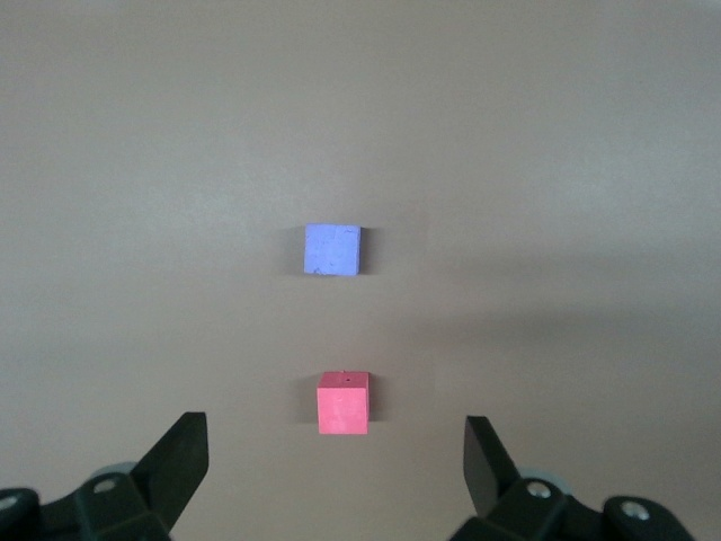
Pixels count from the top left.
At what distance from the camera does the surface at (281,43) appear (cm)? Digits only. 54.5
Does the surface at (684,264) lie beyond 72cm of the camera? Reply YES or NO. NO
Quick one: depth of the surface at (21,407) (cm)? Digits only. 61.1
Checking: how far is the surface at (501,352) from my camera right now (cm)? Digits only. 57.3
